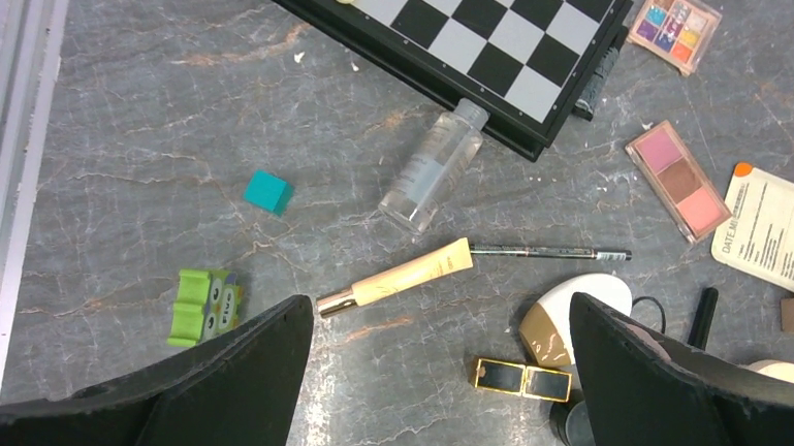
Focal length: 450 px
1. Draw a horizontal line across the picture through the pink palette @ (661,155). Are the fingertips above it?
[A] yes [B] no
[B]
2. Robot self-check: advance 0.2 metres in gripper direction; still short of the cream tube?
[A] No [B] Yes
[A]
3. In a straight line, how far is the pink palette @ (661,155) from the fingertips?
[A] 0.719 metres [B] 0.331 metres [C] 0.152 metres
[B]
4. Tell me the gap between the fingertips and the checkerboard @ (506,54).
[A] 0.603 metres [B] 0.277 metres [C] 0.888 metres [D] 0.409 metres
[B]
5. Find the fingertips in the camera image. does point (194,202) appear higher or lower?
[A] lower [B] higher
[B]
